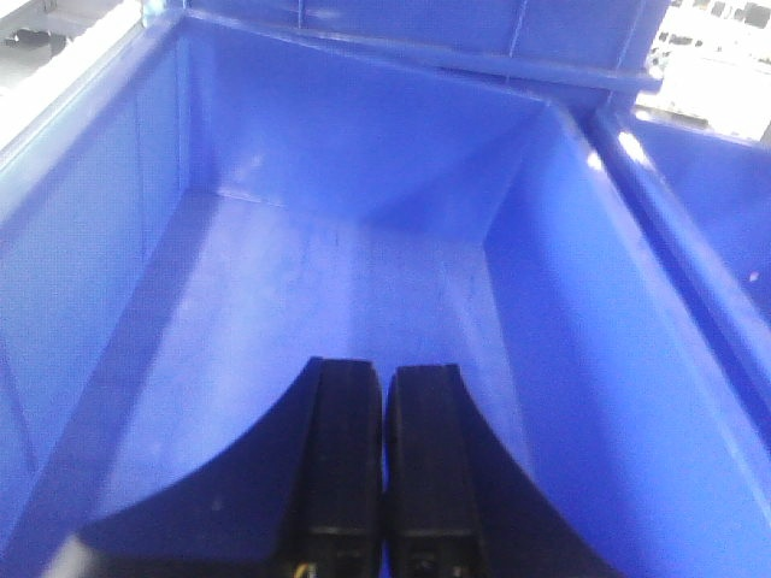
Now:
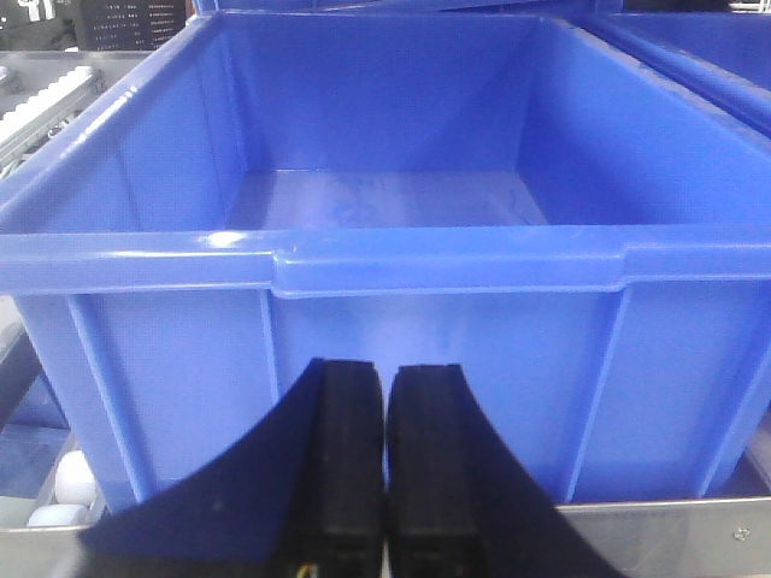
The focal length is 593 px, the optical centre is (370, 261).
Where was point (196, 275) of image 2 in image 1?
out of view
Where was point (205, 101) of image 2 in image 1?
[140, 139]
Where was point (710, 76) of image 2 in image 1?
[710, 282]
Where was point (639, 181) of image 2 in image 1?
[605, 379]
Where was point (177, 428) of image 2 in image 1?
out of view
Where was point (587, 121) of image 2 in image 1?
[566, 260]
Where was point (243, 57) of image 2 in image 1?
[204, 68]
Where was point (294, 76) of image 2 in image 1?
[260, 101]
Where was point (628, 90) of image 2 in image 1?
[618, 268]
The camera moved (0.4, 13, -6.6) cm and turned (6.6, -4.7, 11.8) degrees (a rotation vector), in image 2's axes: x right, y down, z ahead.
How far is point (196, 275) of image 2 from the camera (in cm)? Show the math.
Match in image 1: out of view, so can't triangulate
Estimated depth: about 20.9 cm
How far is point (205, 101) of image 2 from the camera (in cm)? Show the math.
Match in image 1: (140, 139)
Lens distortion: small
With the camera's turn undone = (140, 139) rotated by (-6.6, 4.7, -11.8) degrees = (184, 253)
Disparity in y = 253 - 101 = 152 px
Pixels from centre = 253 - 261 = -8 px
Depth = (focal length * move down - pixels from centre * move ahead) / disparity = (593 * 13 - (-8) * (-6.6)) / 152 = (7709 - 52.8) / 152 = 7656.2 / 152 = 50.4 cm
